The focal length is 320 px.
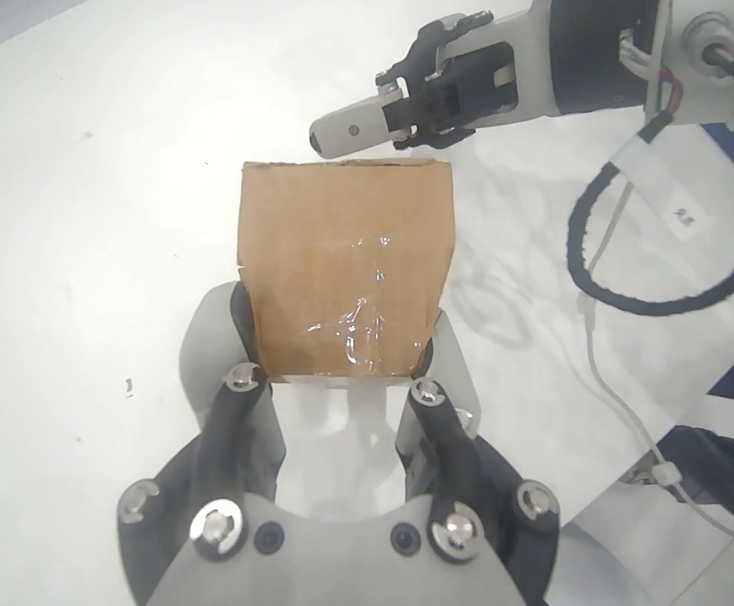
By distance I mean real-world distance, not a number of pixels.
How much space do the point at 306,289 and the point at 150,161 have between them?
0.216 metres

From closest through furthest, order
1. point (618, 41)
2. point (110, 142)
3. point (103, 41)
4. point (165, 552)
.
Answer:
point (165, 552) → point (618, 41) → point (110, 142) → point (103, 41)

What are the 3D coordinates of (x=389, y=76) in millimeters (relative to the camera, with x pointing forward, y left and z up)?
(153, -10, 106)

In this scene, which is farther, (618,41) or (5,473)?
(5,473)

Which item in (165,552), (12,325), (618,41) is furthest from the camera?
(12,325)

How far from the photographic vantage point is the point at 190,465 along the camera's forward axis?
0.071m

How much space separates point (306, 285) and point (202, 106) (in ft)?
0.777

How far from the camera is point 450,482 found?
70mm

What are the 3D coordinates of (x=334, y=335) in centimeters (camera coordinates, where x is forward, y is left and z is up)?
(11.7, 1.2, -1.2)

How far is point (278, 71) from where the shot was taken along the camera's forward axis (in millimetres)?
270

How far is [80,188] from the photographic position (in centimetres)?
22.4

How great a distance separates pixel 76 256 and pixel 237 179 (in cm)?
12.8

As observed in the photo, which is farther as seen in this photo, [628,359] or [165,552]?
[628,359]

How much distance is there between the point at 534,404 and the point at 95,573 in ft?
0.927

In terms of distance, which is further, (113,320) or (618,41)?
(113,320)

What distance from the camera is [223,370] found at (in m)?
0.094

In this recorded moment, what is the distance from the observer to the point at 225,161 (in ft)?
0.789

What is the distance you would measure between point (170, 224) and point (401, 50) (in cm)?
24.8

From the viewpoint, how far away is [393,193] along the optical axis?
0.117 meters

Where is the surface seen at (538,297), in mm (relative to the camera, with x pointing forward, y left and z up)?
(229, -117, 4)

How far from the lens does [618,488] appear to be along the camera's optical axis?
0.216m

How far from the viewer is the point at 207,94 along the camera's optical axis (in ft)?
0.847

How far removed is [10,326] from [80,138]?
158mm
